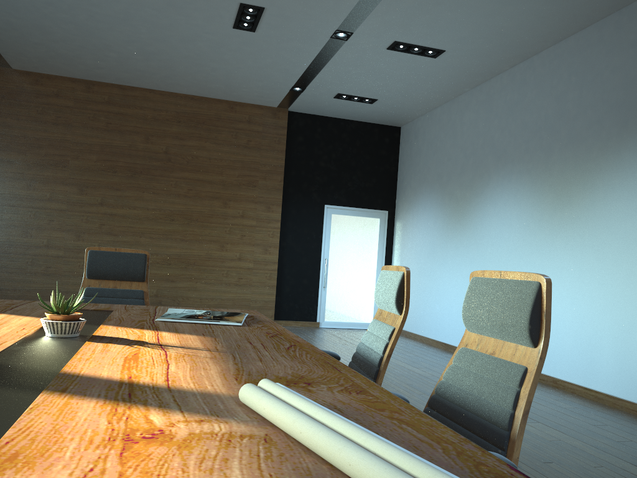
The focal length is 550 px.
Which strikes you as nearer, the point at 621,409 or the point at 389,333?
the point at 389,333

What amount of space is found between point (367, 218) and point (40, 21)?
579cm

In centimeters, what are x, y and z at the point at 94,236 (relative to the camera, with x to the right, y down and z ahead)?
(-349, -43, 859)

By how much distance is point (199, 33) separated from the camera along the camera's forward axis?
6474 millimetres

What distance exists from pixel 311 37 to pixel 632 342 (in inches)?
182

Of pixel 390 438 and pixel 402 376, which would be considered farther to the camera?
pixel 402 376

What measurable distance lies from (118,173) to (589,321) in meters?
6.95

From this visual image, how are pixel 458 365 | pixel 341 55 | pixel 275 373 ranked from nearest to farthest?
pixel 275 373 → pixel 458 365 → pixel 341 55

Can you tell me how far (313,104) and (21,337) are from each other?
7.78 metres

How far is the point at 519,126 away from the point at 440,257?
2.36 metres

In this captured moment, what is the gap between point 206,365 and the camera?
156cm

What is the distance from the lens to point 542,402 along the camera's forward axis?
16.4 ft

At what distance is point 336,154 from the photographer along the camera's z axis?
9732 mm

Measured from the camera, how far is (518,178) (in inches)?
259

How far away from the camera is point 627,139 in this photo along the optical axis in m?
5.04

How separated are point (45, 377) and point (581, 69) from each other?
596cm

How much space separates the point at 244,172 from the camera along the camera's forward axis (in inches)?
362

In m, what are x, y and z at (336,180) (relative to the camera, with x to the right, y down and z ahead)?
(0.31, -1.49, 9.74)

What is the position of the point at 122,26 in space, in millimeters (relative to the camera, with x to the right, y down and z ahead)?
(-2284, -2768, 6412)

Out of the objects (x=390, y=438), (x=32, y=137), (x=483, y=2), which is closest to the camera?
(x=390, y=438)

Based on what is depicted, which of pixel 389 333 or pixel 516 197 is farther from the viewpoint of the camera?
pixel 516 197

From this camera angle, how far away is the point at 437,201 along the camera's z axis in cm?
851

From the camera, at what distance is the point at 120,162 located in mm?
8672
